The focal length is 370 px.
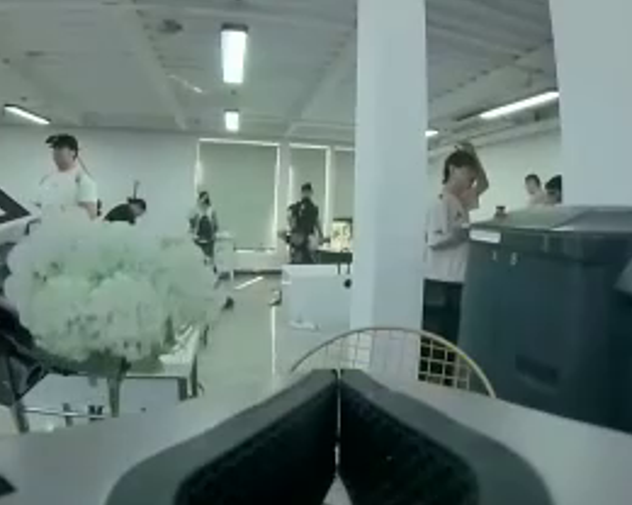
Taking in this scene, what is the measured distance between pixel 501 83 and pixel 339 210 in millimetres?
2608

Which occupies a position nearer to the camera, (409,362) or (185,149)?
(409,362)

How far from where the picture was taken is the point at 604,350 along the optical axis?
669mm

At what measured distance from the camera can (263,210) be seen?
4.93 m

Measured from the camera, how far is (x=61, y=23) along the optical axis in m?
2.50

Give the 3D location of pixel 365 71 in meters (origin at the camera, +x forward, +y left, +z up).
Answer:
(1.345, -0.199, 0.724)

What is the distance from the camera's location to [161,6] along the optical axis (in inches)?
88.55

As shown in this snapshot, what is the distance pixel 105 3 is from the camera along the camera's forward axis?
1.97m

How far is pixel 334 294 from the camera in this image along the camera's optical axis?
14.512 ft

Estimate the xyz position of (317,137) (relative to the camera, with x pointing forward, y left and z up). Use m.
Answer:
(4.740, -0.009, 1.539)

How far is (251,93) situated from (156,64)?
126.1cm

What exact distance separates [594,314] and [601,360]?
0.11 meters

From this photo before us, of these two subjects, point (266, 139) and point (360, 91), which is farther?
point (266, 139)

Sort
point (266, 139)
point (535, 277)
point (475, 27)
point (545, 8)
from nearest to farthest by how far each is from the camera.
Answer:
point (535, 277) → point (545, 8) → point (475, 27) → point (266, 139)

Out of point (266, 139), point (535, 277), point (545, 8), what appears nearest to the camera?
point (535, 277)

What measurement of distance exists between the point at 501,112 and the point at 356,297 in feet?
12.33

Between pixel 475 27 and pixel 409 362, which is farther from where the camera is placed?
pixel 475 27

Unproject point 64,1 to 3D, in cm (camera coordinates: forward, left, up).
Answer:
(213.6, 201.5, 186.4)

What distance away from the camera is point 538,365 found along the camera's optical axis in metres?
0.77

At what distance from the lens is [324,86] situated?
13.146ft

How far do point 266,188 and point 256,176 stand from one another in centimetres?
21.1

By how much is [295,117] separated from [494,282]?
13.736ft

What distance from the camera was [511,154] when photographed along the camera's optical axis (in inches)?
188.32
